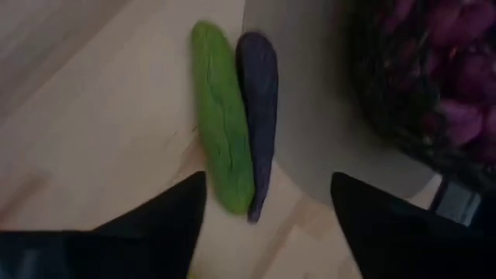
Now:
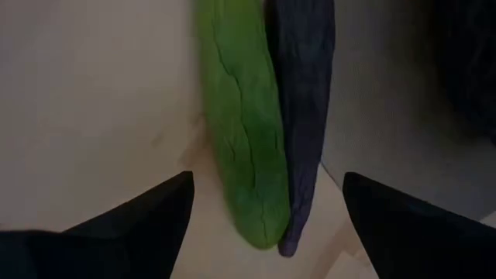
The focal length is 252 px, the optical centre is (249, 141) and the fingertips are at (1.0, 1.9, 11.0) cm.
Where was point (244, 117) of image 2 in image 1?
[225, 127]
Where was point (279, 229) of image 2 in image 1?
[247, 200]
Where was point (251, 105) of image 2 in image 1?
[228, 120]
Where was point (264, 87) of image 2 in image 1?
[237, 108]
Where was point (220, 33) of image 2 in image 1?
[211, 76]
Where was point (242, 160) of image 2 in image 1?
[224, 154]
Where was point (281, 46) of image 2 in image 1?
[246, 85]
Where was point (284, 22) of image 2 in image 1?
[247, 70]
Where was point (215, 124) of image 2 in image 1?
[206, 131]
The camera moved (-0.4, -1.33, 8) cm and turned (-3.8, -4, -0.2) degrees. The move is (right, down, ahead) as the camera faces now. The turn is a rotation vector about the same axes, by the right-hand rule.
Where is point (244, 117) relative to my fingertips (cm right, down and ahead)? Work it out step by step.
Match in image 1: (225, 127)
Lens distortion: small
With the camera's turn undone = (225, 127) rotated by (3.8, 4, 0.2) degrees = (243, 110)
Disparity in y = 110 − 117 = -7 px, too small to triangulate
Depth ≈ 12.5 cm
Right of the camera = (x − centre x) × depth ÷ focal length = (244 − 249) × 12.5 ÷ 252 = -0.2 cm
Down from the camera = (y − centre y) × depth ÷ focal length = (117 − 141) × 12.5 ÷ 252 = -1.2 cm
From the fingertips = (right, down, depth) − fingertips = (-0.2, -1.2, 12.5) − (1.0, 1.9, 11.0) = (-1.2, -3.1, 1.5) cm
Is that point where the fingertips would close? no
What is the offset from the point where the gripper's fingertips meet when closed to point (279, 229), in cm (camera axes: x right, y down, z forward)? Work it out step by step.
Match in image 1: (247, 200)
Lens distortion: small
With the camera's turn undone = (247, 200) rotated by (3.8, 4, 0.2) degrees = (264, 183)
Disparity in y = 183 − 229 = -46 px
Pixels from centre = 183 − 141 = 42 px
Depth = (focal length × move down − pixels from centre × move ahead) ÷ disparity = (252 × (-1.33) − 42 × 8) ÷ (-46) = (-335.16 − 336) ÷ (-46) = -671.16 ÷ (-46) = 14.6 cm
Right of the camera = (x − centre x) × depth ÷ focal length = (279 − 249) × 14.6 ÷ 252 = 1.7 cm
Down from the camera = (y − centre y) × depth ÷ focal length = (229 − 141) × 14.6 ÷ 252 = 5.1 cm
From the fingertips = (right, down, depth) − fingertips = (1.7, 5.1, 14.6) − (1.0, 1.9, 11.0) = (0.7, 3.2, 3.6) cm
Is that point where the fingertips would close? no
